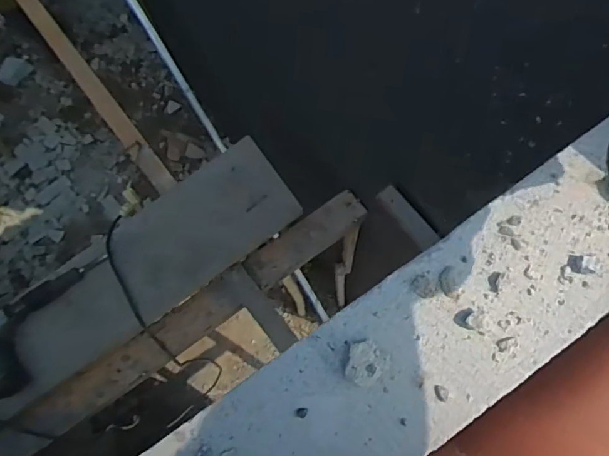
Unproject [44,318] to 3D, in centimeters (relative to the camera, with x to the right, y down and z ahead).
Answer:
(-70.8, 24.8, 138.5)

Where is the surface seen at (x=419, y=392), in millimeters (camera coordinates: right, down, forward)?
(71, 101, 303)

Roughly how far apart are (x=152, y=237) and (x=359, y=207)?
633 mm

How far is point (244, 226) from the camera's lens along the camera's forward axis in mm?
1487

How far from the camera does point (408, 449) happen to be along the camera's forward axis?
0.296 meters

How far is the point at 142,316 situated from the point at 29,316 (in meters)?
0.285

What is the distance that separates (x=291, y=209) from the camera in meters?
1.514

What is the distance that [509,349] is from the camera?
30.6 centimetres

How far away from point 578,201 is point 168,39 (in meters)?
2.570

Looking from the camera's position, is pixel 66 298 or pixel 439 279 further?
pixel 66 298

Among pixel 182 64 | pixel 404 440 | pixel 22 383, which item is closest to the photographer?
pixel 404 440

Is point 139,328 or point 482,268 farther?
point 139,328

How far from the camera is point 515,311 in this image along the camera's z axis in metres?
0.313

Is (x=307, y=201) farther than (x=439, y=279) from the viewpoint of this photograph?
Yes

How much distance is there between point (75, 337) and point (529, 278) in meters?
1.358

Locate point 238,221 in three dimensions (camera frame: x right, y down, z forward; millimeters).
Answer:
(-195, -20, 1486)

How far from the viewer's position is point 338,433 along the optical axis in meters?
0.299

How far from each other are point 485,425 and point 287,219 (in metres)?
1.234

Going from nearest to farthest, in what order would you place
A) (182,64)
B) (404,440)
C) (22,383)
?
(404,440)
(22,383)
(182,64)

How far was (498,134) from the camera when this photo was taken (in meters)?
0.716

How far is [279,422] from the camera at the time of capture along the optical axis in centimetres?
30.3

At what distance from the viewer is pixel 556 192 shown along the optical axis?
13.04 inches

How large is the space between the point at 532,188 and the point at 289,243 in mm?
1215
